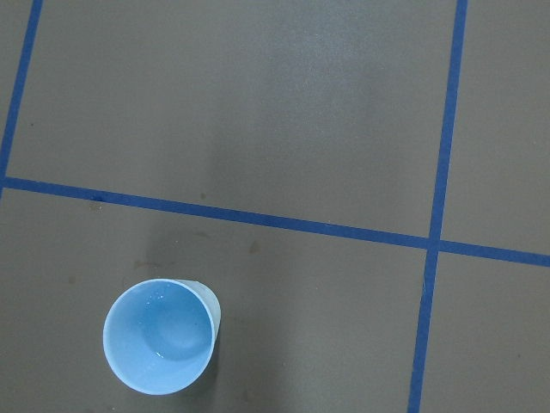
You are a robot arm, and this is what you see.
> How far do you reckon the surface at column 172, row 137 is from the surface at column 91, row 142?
About 75mm.
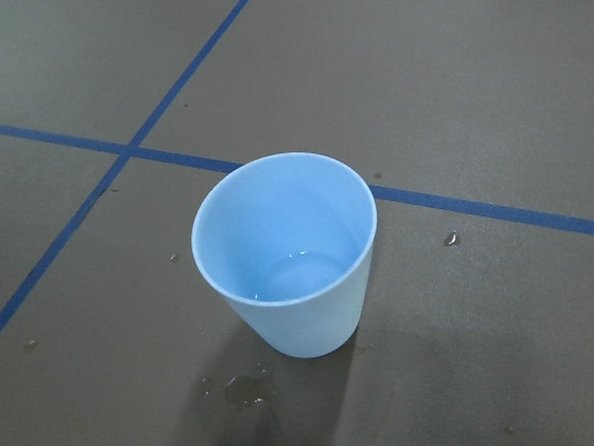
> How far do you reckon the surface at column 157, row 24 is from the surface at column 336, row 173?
About 346mm.
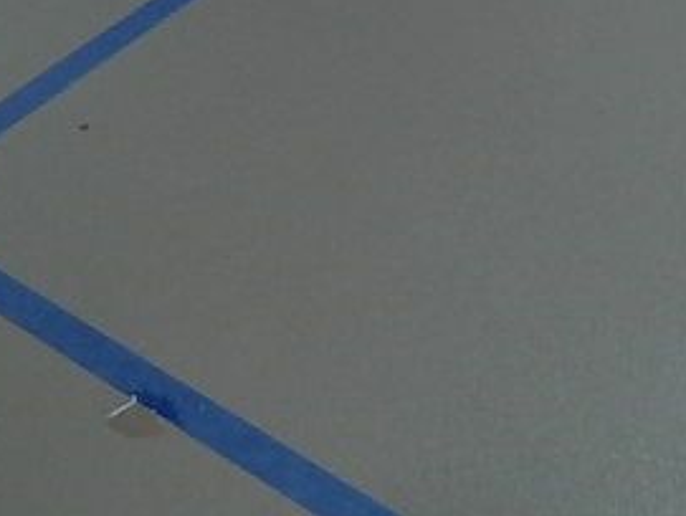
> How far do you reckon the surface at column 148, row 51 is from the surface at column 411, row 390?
About 137mm.
